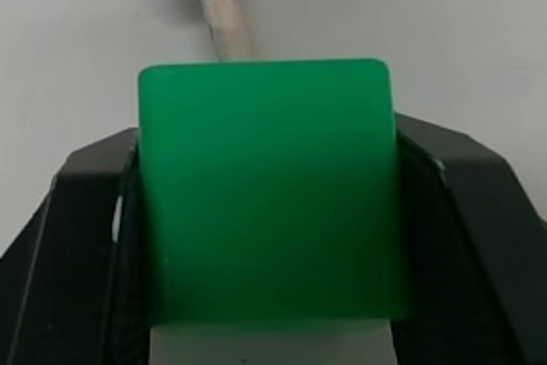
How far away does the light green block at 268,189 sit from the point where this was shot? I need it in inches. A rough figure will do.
3 inches

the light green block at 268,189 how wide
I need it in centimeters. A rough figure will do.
3 centimeters

